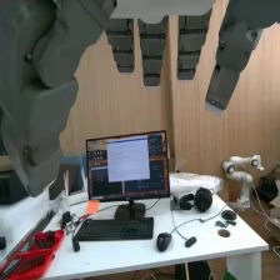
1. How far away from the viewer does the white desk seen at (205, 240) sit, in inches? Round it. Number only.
33
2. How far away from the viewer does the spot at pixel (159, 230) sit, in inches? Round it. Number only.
37
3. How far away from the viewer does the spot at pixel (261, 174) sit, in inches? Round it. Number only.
111
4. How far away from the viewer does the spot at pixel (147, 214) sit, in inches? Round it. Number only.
44
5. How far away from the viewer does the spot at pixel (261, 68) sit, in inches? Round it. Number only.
106
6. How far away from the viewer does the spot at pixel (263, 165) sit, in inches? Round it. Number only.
110
